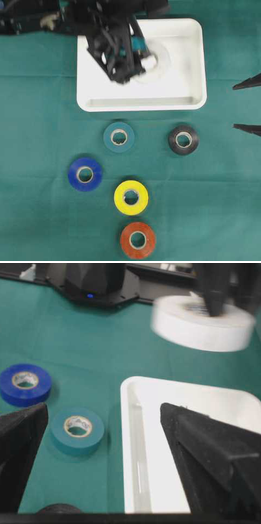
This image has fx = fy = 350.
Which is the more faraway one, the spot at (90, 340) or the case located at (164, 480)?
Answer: The spot at (90, 340).
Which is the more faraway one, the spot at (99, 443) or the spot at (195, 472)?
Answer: The spot at (99, 443).
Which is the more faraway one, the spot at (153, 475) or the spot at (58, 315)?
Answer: The spot at (58, 315).
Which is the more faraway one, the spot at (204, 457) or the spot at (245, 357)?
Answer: The spot at (245, 357).
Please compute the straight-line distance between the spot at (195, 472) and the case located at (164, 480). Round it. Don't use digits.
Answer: Thirteen inches.
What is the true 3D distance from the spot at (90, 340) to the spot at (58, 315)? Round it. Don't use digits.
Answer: Three inches.
